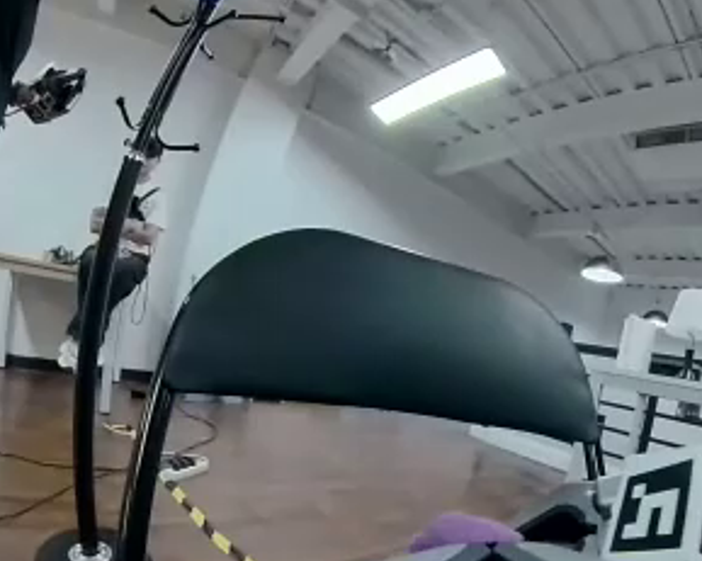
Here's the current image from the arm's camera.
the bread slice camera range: not in this picture
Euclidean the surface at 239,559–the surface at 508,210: 4677 millimeters
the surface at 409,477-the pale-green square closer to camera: not in this picture
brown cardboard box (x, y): not in frame
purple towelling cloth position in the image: 460,530
